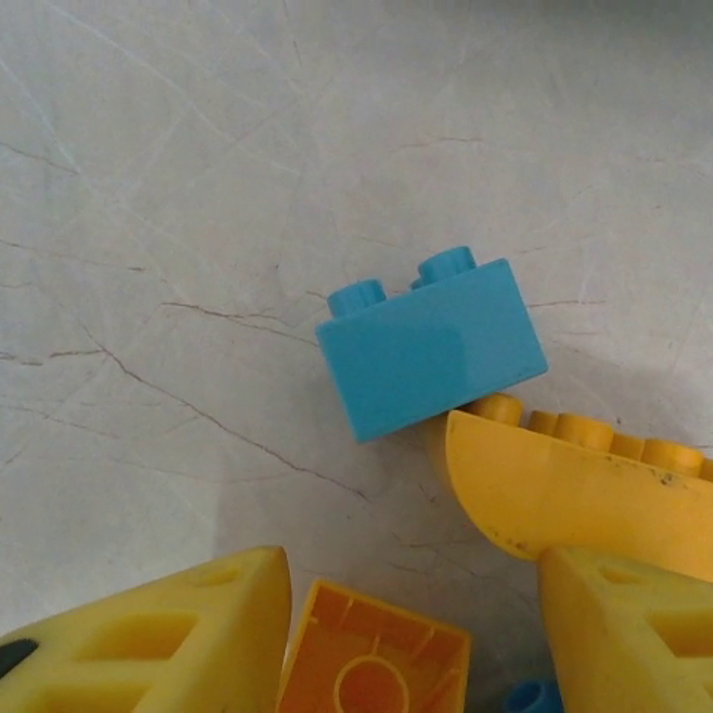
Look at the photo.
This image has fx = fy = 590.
**Question:** If the orange lego near x=378, y=676 were picked up and set down at the curved yellow brick near x=630, y=498, which way would it have moved across the image: left or right?
**Answer:** right

**Question:** Should the orange lego near x=378, y=676 go down or up in the frame in order to reach the curved yellow brick near x=630, y=498?
**Answer:** up

